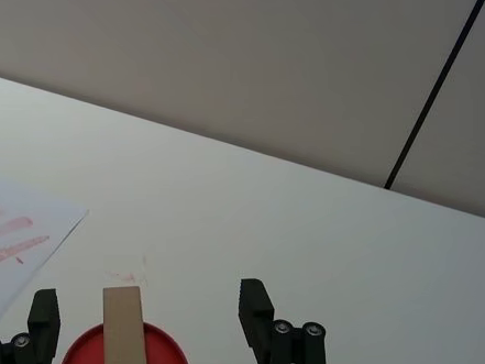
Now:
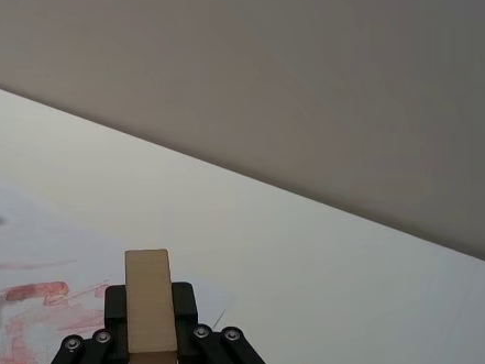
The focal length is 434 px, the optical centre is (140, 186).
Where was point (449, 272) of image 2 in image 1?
[281, 176]
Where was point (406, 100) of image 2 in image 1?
[241, 26]
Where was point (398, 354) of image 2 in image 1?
[228, 242]
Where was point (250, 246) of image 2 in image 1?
[110, 168]
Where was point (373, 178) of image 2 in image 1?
[223, 102]
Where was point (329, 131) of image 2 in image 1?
[182, 60]
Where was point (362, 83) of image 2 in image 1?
[204, 11]
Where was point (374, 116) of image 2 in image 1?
[217, 42]
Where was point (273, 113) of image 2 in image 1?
[133, 47]
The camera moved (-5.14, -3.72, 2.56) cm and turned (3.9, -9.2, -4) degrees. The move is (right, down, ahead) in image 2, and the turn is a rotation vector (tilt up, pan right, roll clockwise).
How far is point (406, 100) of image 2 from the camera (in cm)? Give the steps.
Same point in image 1: (241, 26)
Lens distortion: small
Corrected for the turn = (241, 26) rotated by (-3.9, 9.2, 4) degrees = (325, 61)
Disparity in x = 325 - 406 = -81 px
Pixels from centre = 325 - 140 = 185 px
Depth = (focal length * move right - pixels from centre * move ahead) / disparity = (434 * (-5.14) - 185 * 2.56) / (-81) = (-2230.76 - 473.6) / (-81) = -2704.36 / (-81) = 33.4 cm
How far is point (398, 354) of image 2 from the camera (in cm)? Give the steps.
Same point in image 1: (228, 242)
Lens distortion: small
Corrected for the turn = (228, 242) rotated by (-3.9, 9.2, 4) degrees = (300, 285)
Disparity in x = 300 - 398 = -98 px
Pixels from centre = 300 - 140 = 160 px
Depth = (focal length * move right - pixels from centre * move ahead) / disparity = (434 * (-5.14) - 160 * 2.56) / (-98) = (-2230.76 - 409.6) / (-98) = -2640.36 / (-98) = 26.9 cm
